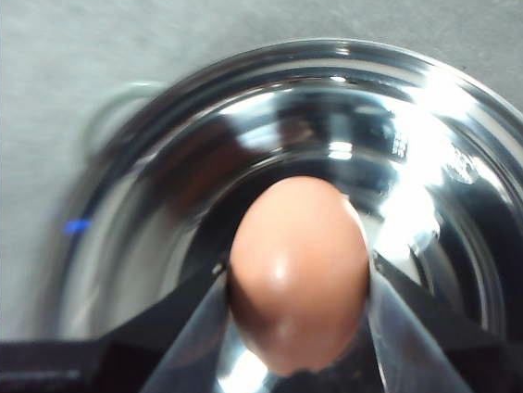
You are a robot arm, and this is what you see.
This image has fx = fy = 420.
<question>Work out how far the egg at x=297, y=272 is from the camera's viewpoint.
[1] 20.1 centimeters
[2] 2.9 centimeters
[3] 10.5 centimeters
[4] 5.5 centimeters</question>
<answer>3</answer>
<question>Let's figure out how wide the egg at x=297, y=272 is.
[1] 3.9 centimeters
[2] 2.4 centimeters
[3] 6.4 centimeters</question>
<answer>1</answer>
